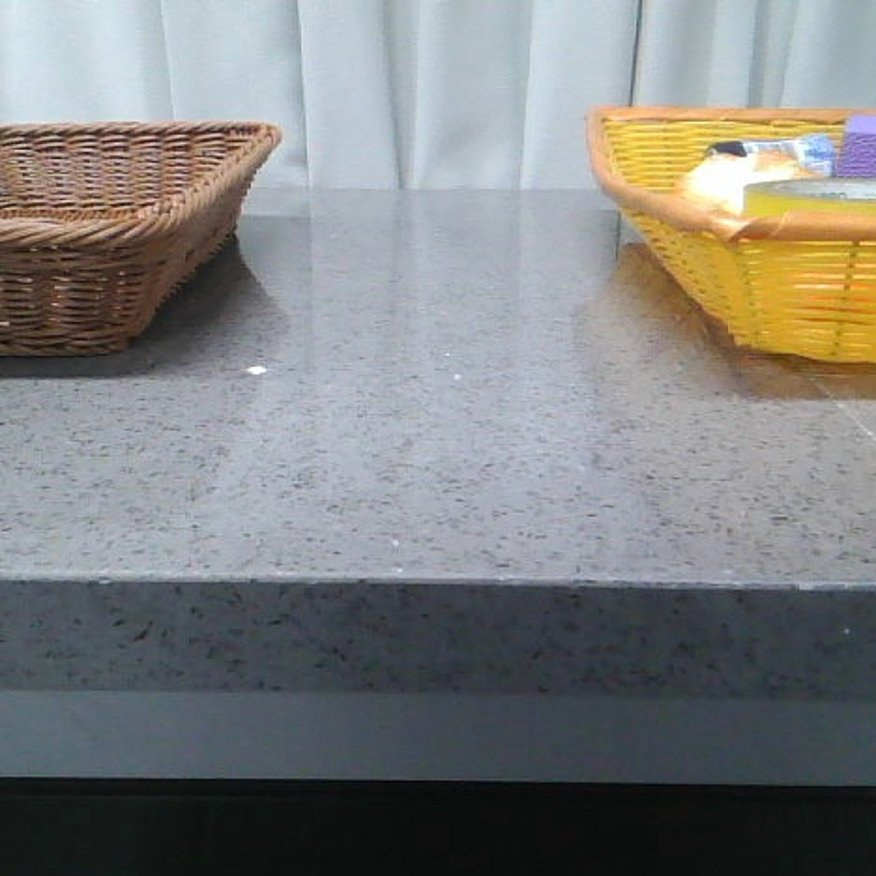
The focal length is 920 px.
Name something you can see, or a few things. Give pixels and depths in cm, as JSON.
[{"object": "blue snack packet", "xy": [813, 154], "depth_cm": 63.4}, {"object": "white curtain", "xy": [356, 94], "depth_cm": 79.9}, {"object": "purple sponge block", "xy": [867, 146], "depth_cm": 59.2}, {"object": "white orange plush toy", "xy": [717, 180], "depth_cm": 58.3}]
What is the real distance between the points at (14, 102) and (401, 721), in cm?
76.1
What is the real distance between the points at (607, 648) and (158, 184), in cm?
52.9
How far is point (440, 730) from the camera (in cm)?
29.5
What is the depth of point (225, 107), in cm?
81.2
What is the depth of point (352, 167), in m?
0.830
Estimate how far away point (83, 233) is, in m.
0.354
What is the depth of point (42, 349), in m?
0.406
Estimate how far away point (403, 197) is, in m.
0.853
